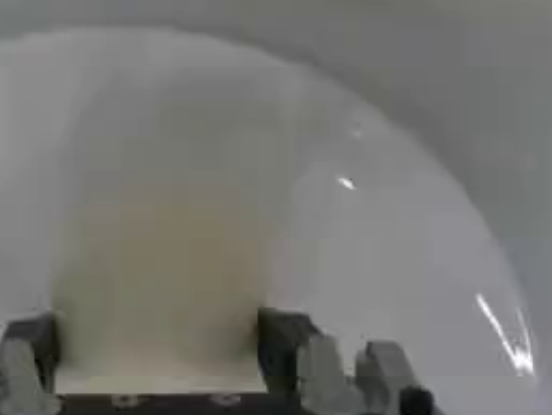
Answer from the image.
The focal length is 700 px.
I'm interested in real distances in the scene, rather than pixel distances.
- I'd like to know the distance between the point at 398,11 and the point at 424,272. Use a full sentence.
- The estimated distance from the point at 424,272 to the point at 398,11 is 3.5 in.
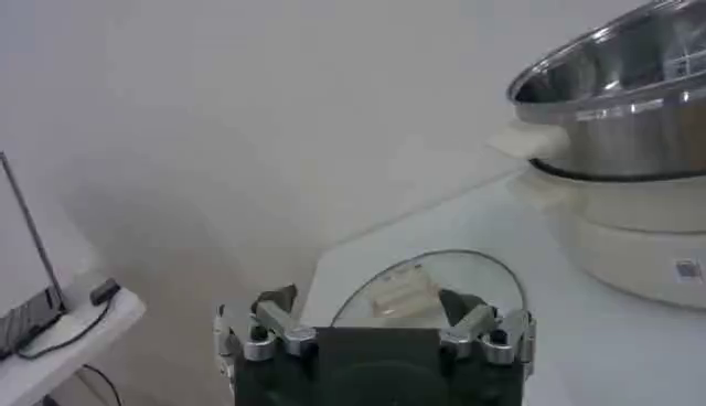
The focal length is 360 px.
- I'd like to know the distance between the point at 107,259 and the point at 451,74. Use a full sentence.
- The estimated distance from the point at 451,74 to the point at 107,259 is 36.0 in.
